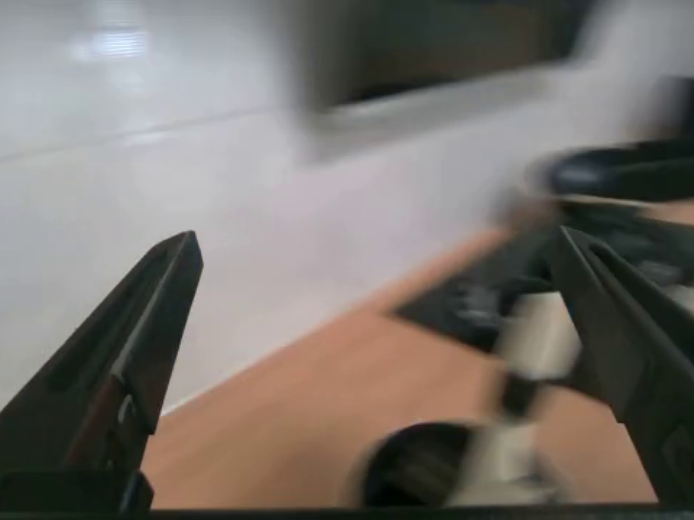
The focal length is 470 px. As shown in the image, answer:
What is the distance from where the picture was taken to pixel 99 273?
1.909 ft

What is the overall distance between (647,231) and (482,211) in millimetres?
375

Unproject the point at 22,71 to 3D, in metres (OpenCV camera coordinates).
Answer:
(-0.335, -0.195, 0.476)

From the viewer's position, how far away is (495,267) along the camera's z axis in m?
1.068

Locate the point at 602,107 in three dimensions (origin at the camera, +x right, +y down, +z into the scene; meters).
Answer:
(0.816, -0.489, 1.505)

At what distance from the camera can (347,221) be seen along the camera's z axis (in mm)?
870

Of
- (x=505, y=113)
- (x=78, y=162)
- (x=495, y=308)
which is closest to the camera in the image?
(x=78, y=162)

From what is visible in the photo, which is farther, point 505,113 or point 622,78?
point 622,78

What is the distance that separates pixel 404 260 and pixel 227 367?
45.8 cm

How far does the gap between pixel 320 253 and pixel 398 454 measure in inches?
20.73

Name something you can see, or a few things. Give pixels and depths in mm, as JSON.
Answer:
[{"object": "holder", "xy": [437, 470], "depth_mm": 334}]

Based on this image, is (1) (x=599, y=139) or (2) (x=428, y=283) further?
(1) (x=599, y=139)

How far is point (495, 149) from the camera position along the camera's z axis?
117.9 cm

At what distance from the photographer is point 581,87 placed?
137.3cm

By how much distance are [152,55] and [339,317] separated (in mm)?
547

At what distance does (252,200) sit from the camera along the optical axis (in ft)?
2.322

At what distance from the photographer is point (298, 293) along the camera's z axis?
0.829 meters

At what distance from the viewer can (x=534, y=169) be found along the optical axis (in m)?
1.361
